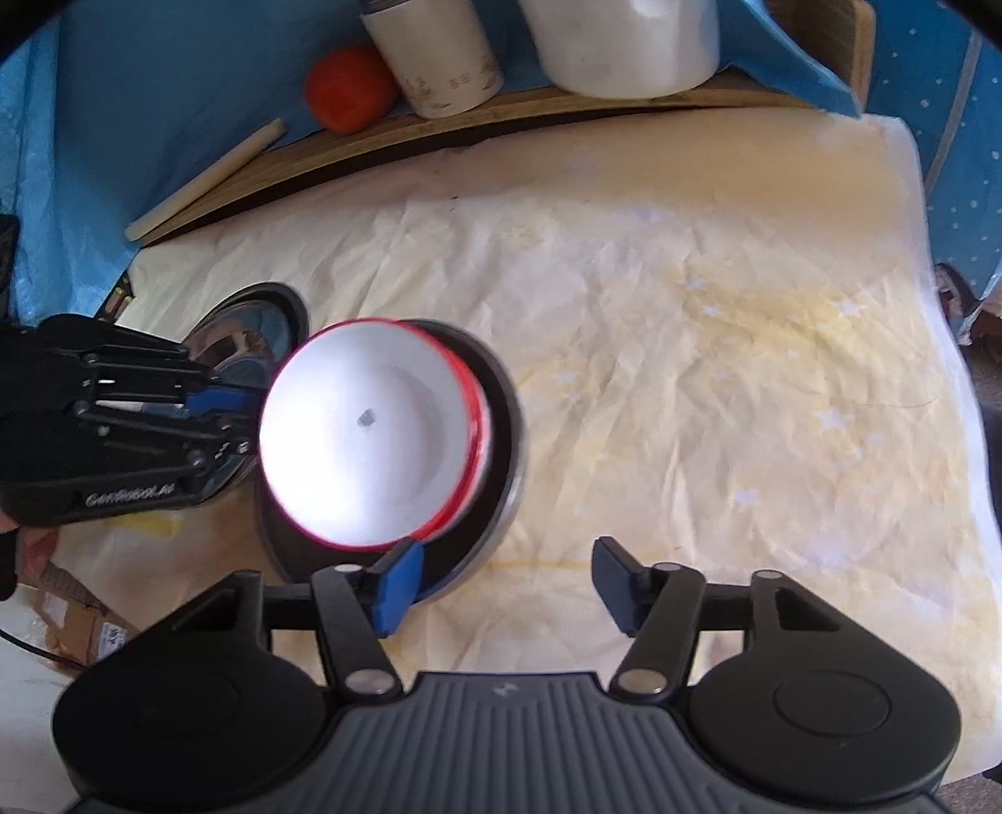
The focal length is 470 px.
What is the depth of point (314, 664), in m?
0.191
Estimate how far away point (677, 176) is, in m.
0.239
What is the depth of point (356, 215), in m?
0.338
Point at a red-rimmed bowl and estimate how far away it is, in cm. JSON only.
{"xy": [374, 450], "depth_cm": 16.6}
